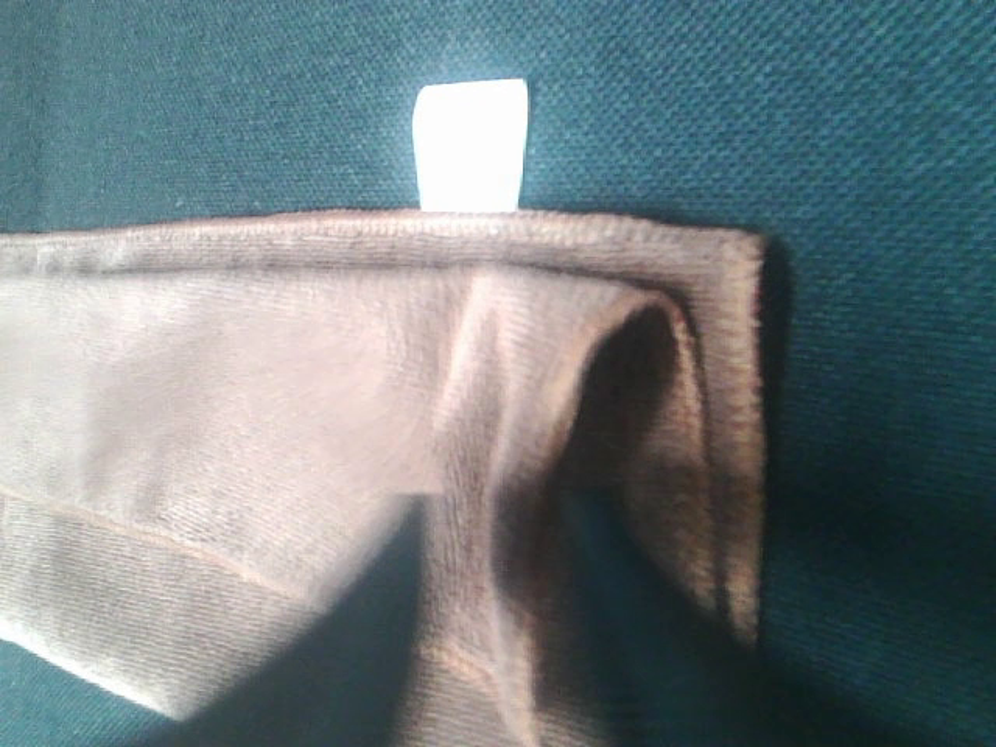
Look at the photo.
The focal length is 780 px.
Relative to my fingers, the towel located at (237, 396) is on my left.
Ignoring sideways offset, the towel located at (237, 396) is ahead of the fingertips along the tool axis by 5 cm.
